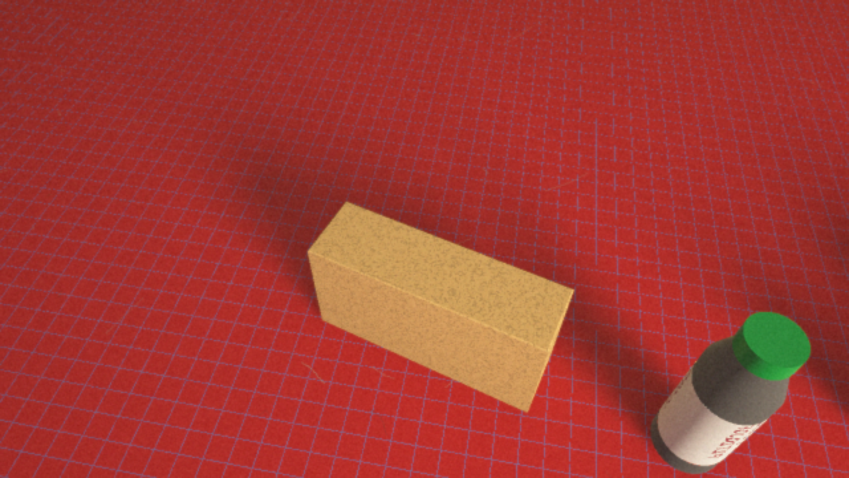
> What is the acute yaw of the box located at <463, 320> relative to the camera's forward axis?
about 65°
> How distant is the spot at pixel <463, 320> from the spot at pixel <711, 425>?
about 0.142 metres
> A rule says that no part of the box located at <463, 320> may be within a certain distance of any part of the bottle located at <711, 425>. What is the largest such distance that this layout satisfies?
about 0.073 metres
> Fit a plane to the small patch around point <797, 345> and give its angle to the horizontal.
about 0°
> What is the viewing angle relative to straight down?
about 39°
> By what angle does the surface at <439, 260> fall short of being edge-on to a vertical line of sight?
about 90°
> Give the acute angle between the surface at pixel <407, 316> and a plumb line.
about 0°
